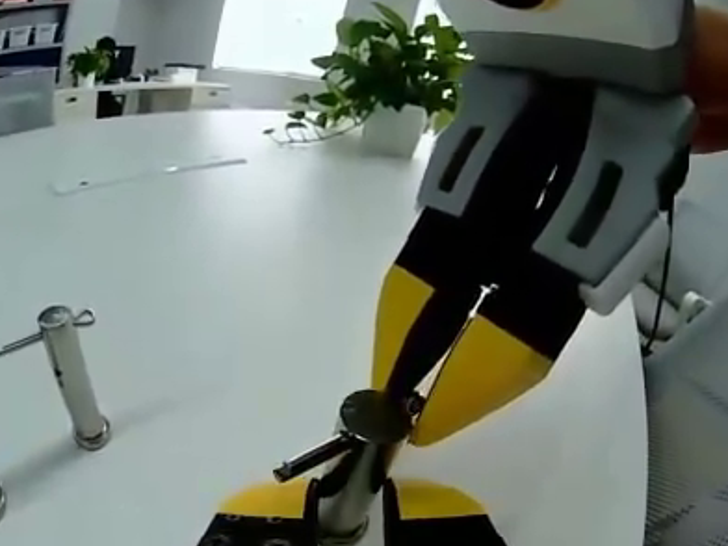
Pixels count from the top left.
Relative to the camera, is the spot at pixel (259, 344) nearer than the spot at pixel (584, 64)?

no

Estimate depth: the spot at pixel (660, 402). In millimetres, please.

about 234 millimeters

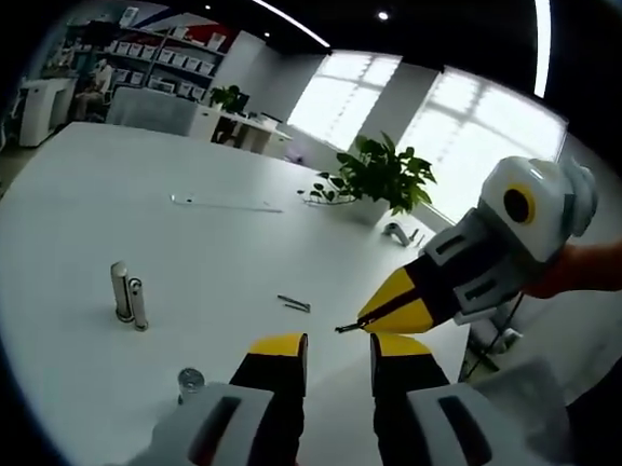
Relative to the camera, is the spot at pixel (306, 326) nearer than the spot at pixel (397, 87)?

yes

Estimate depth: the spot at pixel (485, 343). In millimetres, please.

about 1058 millimeters

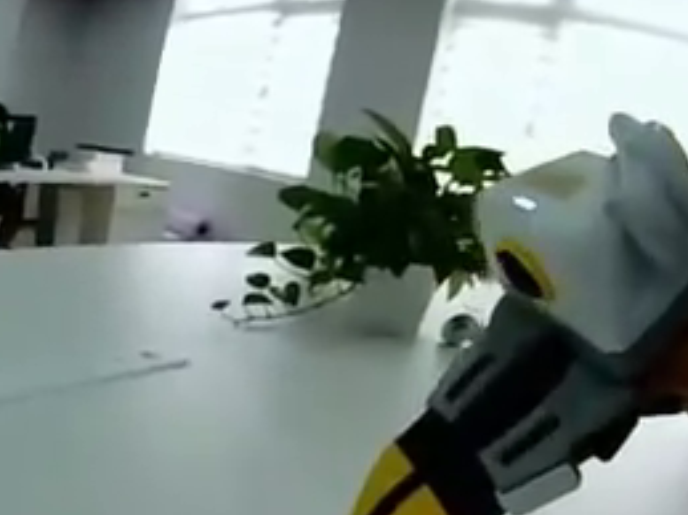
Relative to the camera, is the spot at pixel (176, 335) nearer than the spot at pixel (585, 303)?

no

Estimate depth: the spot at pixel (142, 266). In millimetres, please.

about 1026 millimeters

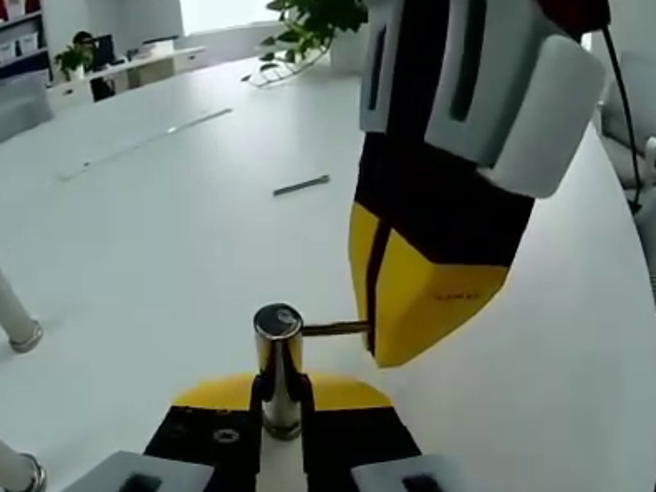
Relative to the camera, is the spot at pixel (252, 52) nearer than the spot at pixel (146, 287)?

no

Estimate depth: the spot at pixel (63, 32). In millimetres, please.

about 3088 millimeters

